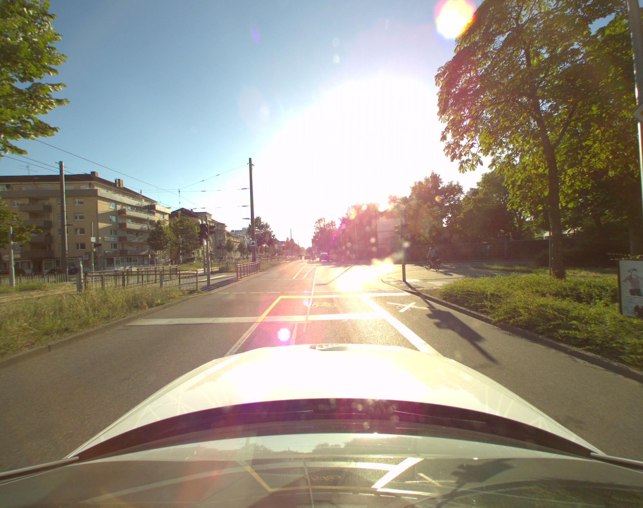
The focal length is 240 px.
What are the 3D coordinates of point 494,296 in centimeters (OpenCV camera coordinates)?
(414, 106, 590)

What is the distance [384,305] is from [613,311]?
14.2ft

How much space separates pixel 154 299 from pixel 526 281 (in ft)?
36.9

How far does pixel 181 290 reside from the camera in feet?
29.7

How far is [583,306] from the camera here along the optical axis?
183 inches

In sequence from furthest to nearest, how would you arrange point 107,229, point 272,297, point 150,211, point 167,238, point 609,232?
point 150,211, point 107,229, point 167,238, point 609,232, point 272,297

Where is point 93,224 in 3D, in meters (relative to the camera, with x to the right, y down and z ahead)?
(-43.35, -5.22, 44.83)

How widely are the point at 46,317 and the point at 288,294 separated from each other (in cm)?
641

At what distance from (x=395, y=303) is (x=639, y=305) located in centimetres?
465

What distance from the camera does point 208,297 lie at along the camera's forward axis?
8.88 meters

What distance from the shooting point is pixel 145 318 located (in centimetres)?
591

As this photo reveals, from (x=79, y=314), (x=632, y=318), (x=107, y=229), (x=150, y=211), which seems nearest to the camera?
(x=632, y=318)

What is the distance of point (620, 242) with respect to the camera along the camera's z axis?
14.5m

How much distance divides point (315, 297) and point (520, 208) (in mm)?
7238

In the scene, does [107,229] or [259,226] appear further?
[107,229]

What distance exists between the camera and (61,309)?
261 inches

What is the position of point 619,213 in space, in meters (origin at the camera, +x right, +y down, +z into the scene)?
(15.79, -2.10, 12.95)

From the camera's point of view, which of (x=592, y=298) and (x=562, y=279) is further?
(x=562, y=279)

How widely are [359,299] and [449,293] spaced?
2768 millimetres

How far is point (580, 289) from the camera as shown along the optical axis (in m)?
5.79

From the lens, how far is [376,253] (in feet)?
158

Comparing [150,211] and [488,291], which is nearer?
[488,291]

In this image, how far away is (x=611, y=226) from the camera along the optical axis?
58.1 feet
